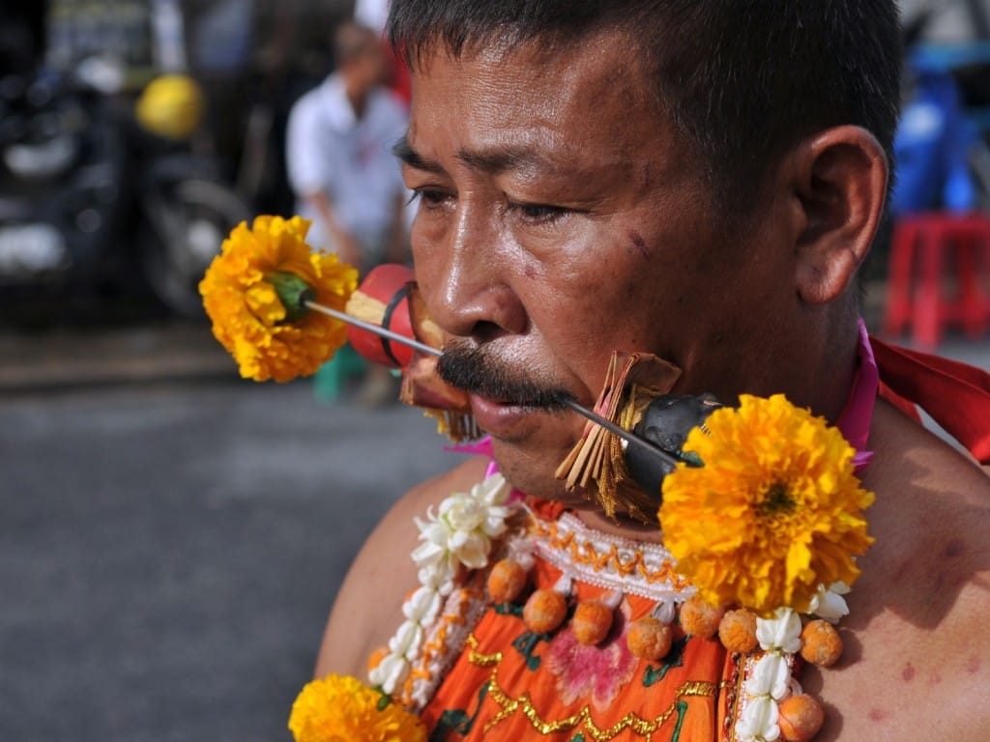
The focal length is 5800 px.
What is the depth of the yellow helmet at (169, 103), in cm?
867.0
